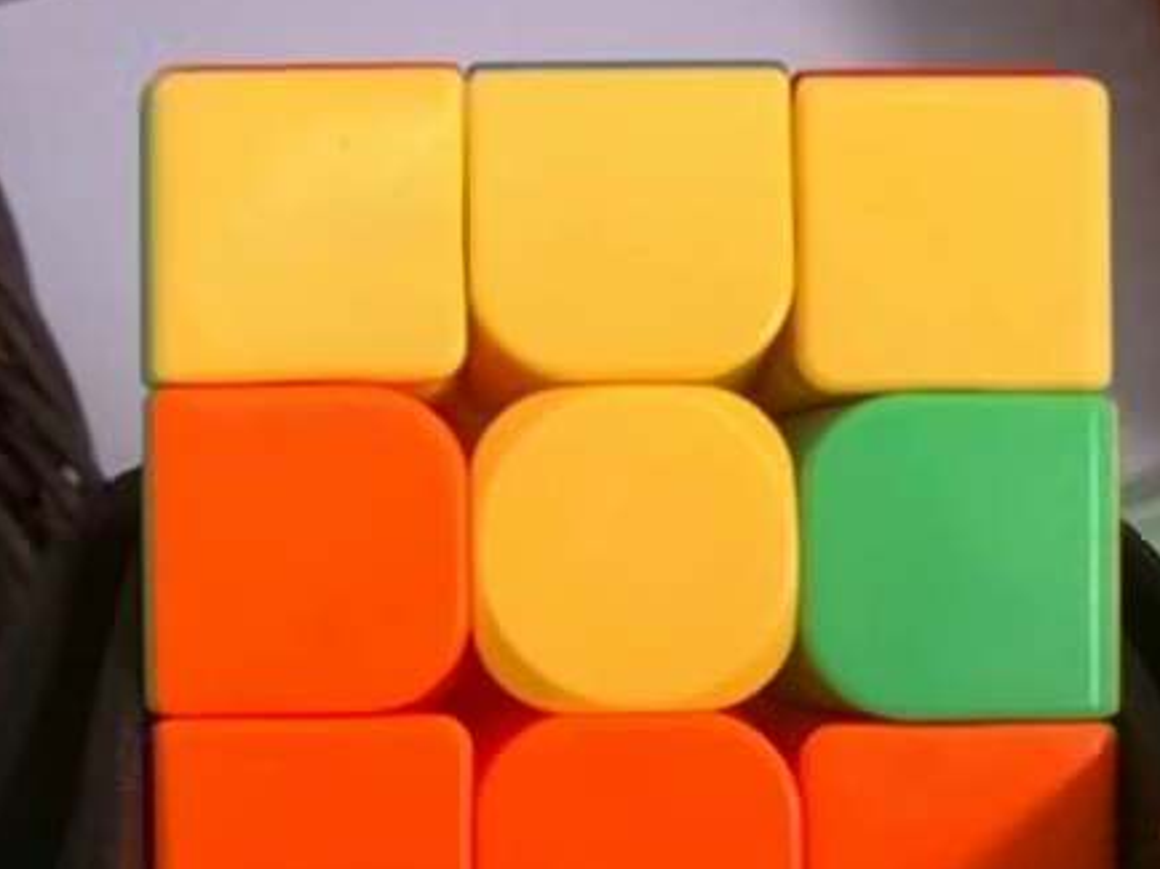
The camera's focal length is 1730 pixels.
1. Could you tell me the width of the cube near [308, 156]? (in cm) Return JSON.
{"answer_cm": 1.9}
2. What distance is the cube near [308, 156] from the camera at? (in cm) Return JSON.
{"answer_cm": 10.6}
